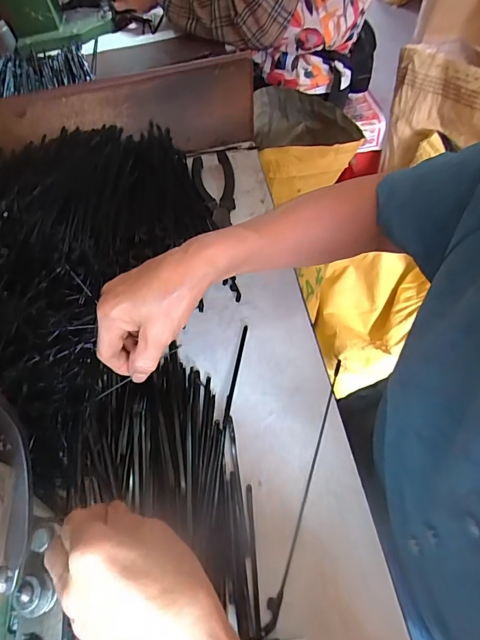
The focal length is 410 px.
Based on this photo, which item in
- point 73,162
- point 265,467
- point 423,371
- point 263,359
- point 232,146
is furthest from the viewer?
point 232,146

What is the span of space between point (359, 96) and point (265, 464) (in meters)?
0.937

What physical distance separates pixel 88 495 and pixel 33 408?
3.32 inches

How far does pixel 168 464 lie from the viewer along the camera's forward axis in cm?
32.3

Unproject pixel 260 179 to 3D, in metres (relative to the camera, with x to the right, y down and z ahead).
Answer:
(0.024, -0.181, 0.504)

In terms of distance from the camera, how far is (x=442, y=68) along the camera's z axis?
0.816 metres

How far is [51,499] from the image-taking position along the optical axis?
0.325 metres

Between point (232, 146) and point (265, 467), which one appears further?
point (232, 146)

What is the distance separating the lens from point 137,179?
0.452 meters

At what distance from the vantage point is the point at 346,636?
0.284 m

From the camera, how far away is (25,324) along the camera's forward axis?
354mm

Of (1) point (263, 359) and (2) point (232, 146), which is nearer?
(1) point (263, 359)

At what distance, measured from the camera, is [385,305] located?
90.1 cm

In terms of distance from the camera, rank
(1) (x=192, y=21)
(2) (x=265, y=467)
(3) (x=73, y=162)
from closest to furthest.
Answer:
(2) (x=265, y=467) → (3) (x=73, y=162) → (1) (x=192, y=21)

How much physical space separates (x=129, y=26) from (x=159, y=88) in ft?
1.463

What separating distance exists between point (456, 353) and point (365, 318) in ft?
2.225

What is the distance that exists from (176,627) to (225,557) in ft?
0.357

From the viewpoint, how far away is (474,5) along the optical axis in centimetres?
140.6

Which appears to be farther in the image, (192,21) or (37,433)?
(192,21)

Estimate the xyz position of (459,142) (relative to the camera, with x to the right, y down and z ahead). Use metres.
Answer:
(0.454, -0.376, 0.859)

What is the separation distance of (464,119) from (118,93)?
0.710m

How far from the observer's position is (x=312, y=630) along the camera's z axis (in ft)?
0.930

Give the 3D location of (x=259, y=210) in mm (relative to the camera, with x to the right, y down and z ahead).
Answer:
(22, -134, 480)
